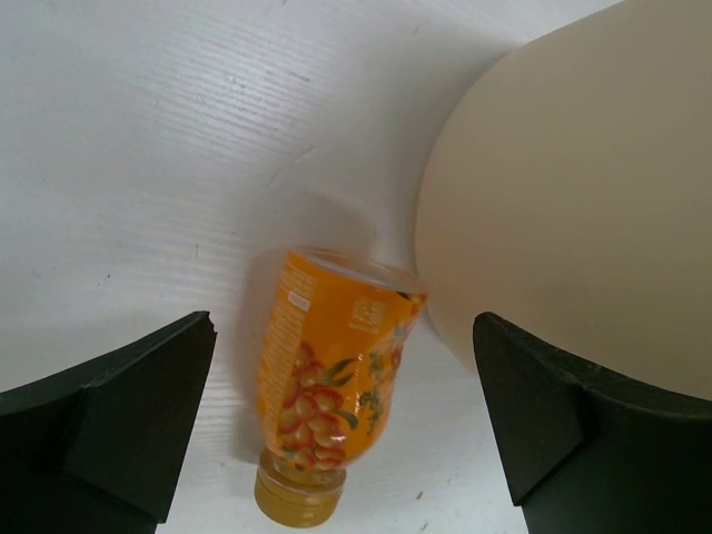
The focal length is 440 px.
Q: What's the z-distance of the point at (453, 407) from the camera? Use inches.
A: 10.7 in.
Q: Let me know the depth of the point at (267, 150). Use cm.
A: Estimated at 18.7 cm.
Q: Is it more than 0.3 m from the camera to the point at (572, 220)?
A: no
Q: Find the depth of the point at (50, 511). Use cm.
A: Roughly 7.4 cm from the viewpoint.
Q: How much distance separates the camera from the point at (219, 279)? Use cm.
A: Maybe 18.8 cm.
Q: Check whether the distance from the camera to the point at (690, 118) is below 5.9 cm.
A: no
